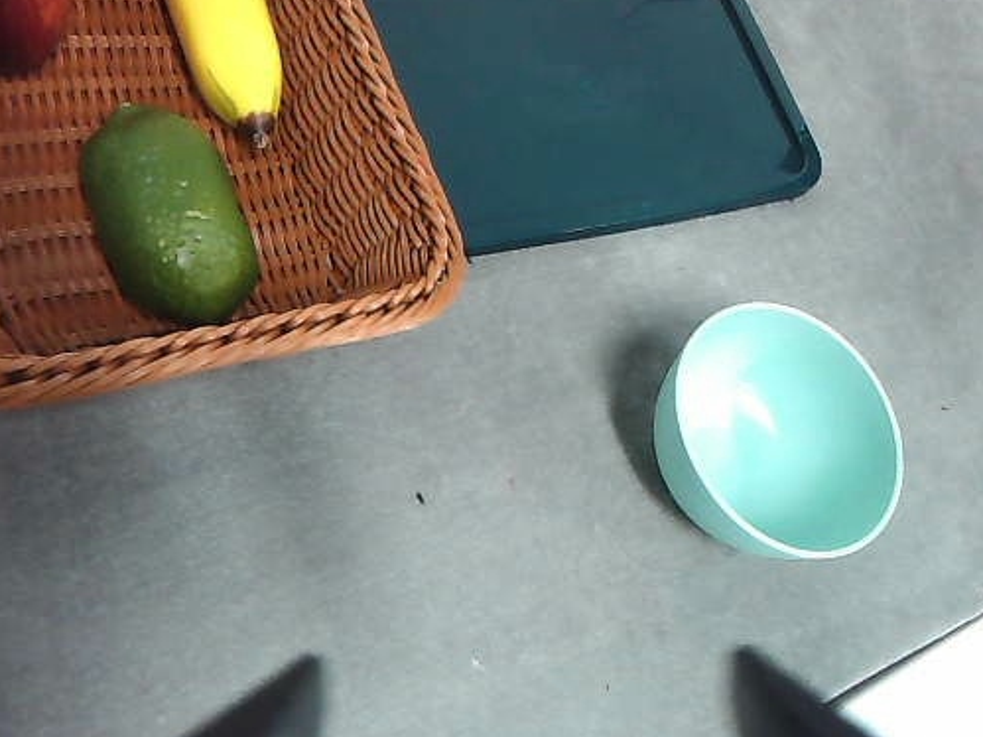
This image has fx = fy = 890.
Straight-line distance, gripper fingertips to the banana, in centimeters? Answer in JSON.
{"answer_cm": 32}
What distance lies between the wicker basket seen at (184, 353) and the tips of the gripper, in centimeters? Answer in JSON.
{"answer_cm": 22}
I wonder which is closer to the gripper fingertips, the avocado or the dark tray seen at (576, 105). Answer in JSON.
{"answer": "avocado"}
